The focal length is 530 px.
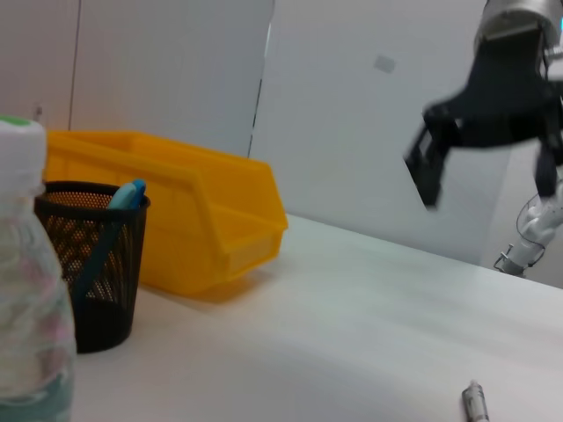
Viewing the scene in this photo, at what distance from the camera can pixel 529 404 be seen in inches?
16.29

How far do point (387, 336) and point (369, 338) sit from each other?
2.0 centimetres

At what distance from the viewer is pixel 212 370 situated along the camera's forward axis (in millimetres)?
380

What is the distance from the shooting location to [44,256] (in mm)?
157

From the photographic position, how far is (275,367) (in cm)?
39.8

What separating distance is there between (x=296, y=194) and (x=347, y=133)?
13.3cm

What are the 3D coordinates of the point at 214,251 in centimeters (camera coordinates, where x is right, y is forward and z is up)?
(-5.2, 45.6, -3.2)

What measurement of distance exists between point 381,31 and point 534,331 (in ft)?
1.563

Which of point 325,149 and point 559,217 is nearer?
point 325,149

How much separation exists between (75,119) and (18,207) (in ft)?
1.435

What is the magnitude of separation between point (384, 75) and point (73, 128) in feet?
1.549

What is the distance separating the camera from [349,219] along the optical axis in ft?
2.871

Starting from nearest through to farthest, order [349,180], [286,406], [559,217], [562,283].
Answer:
1. [286,406]
2. [349,180]
3. [559,217]
4. [562,283]

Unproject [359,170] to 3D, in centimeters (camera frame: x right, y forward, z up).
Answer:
(13.3, 85.6, 6.9)

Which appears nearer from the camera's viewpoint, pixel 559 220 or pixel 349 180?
pixel 349 180

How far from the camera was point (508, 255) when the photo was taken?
6.736ft

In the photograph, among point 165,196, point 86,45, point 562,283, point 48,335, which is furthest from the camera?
point 562,283

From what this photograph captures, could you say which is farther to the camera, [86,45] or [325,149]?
[325,149]

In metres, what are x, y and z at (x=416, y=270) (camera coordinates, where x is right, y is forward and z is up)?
(0.185, 0.707, -0.075)

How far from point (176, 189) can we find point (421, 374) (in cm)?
25.3

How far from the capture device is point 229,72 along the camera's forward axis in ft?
2.653

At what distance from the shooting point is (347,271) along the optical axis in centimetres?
65.3

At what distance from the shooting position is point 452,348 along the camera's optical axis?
48.9 cm
